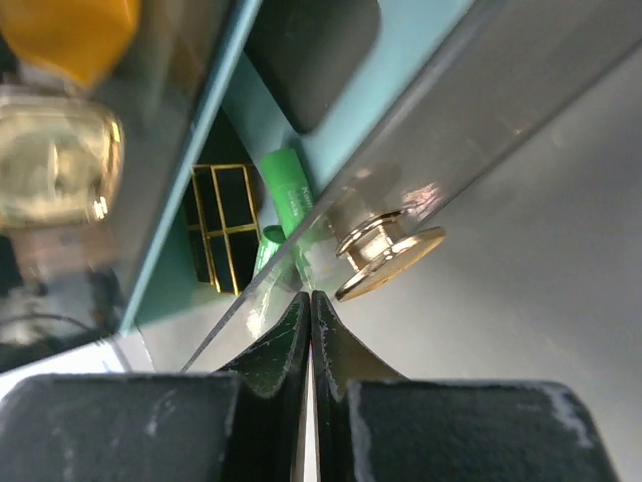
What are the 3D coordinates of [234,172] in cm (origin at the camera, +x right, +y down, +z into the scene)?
(-5.2, -4.3, 23.6)

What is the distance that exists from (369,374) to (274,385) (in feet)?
0.065

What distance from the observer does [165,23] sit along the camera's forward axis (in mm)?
109

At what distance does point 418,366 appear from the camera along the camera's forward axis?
0.583 feet

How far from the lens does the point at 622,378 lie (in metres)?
0.120

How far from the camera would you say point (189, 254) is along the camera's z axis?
262 mm

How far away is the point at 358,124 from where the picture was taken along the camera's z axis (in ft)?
0.559

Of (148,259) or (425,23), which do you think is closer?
(425,23)

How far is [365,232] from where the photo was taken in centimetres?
12.4

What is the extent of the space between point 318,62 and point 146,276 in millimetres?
125

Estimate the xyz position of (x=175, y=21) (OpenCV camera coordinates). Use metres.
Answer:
(-0.039, -0.060, 0.105)

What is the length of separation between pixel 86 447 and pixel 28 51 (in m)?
0.116

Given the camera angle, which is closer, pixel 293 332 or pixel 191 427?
pixel 191 427

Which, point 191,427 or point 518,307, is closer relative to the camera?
point 191,427

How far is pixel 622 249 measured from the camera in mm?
113

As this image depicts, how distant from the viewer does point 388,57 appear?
153 mm

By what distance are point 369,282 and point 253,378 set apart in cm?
6.4

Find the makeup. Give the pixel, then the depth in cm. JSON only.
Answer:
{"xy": [286, 192], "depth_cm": 19.3}

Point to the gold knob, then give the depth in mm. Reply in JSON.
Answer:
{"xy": [386, 252], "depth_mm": 120}
